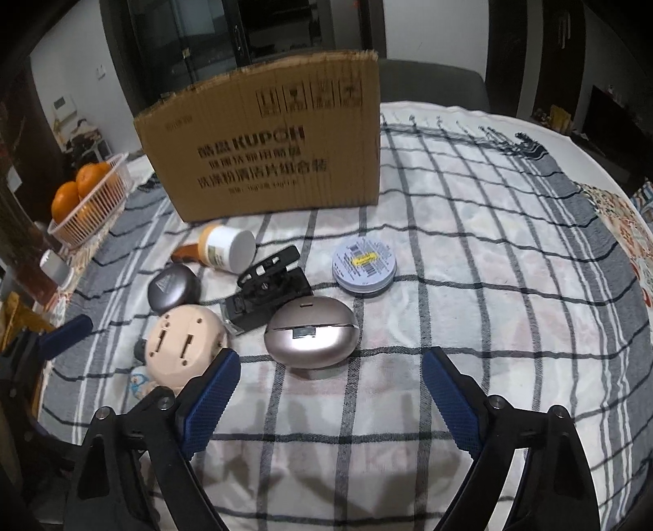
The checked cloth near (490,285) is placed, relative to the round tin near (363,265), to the right in this shot.
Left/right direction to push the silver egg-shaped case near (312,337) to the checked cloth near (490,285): right.
